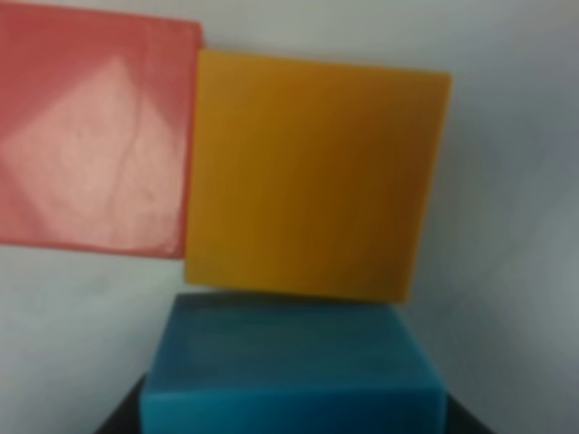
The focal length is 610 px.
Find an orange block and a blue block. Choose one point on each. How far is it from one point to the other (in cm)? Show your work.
Orange block: at (313, 152), depth ≈ 10.6 cm
Blue block: at (270, 391), depth ≈ 9.1 cm
Offset across the image ≈ 3.9 cm
Depth offset = 10.6 − 9.1 = 1.5 cm
Distance = √(offset across the image² + depth offset²) = √(3.9² + 1.5²) = 4.2 cm
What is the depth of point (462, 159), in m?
0.14
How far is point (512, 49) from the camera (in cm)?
14.2
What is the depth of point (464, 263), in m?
0.15
